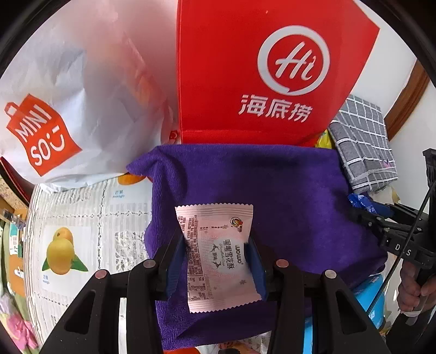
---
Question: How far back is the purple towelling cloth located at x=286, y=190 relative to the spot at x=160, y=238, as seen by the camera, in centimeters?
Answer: ~7.5 cm

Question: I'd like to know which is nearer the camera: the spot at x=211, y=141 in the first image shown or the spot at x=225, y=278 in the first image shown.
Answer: The spot at x=225, y=278 in the first image shown

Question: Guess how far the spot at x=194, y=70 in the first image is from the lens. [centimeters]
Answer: ~12.2 cm

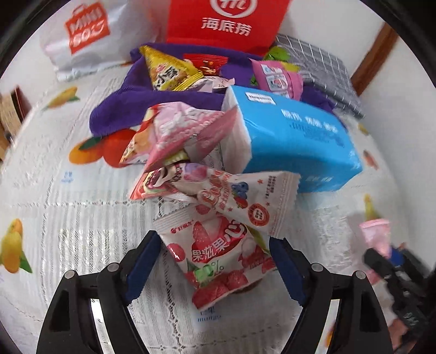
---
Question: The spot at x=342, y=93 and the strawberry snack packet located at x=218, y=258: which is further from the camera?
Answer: The spot at x=342, y=93

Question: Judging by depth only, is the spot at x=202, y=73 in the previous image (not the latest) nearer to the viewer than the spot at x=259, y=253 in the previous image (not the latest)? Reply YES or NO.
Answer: NO

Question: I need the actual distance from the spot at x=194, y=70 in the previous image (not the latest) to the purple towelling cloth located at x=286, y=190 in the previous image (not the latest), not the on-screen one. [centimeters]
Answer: ~18.6 cm

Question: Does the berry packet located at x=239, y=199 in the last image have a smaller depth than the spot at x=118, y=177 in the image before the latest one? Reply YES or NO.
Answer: YES

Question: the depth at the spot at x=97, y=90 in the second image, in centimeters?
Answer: ~18.1 cm

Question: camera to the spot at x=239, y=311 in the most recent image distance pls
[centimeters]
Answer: ~10.1 cm

